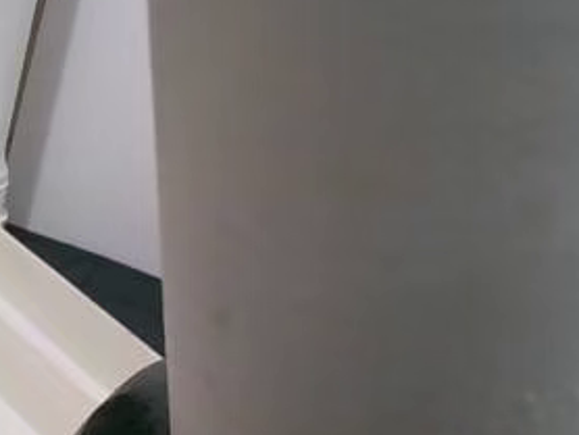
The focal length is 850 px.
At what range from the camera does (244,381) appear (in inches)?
2.07

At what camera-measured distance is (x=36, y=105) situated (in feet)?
1.700

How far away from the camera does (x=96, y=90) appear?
504mm

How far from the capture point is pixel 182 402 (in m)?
0.057

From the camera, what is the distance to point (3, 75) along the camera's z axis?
449mm

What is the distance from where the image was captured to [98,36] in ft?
1.641

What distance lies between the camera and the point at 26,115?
52.2 cm

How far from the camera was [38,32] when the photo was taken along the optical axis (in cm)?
51.3
